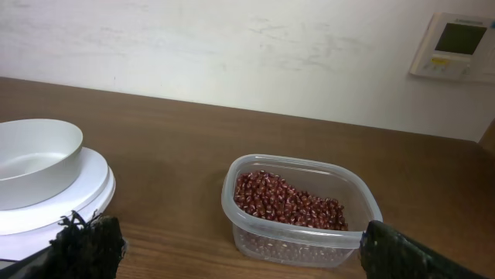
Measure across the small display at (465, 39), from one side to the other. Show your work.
True size ~ 7.8 cm
Edge pixels: (441, 36), (479, 41)
Size in pixels = sqrt((479 - 441)**2 + (41 - 36)**2) = 38 px
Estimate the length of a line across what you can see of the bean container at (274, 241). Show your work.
True size ~ 12.0 cm
Edge pixels: (293, 264), (309, 161)
Size in pixels = sqrt((309 - 293)**2 + (264 - 161)**2) = 104 px
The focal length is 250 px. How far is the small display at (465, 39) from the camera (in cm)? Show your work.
Depth = focal length * true size / size in pixels = 250 * 7.8 / 38 = 51.3 cm
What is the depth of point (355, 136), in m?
0.568
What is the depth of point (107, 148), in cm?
41.5
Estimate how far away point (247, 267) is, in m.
0.264
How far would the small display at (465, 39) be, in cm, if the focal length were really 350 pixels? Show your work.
Depth = focal length * true size / size in pixels = 350 * 7.8 / 38 = 71.8 cm
